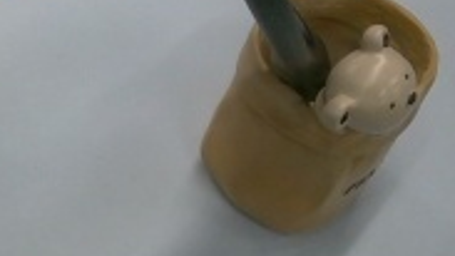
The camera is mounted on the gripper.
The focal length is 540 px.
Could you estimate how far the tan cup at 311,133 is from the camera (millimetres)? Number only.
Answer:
192
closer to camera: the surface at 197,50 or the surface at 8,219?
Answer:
surface at 8,219
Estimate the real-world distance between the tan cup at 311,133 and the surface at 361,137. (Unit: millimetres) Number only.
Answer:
17
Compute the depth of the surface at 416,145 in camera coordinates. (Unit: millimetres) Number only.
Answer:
291
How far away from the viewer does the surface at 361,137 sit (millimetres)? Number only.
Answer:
191
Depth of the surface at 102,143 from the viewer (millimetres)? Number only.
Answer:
253
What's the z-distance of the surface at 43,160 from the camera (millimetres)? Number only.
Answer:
240
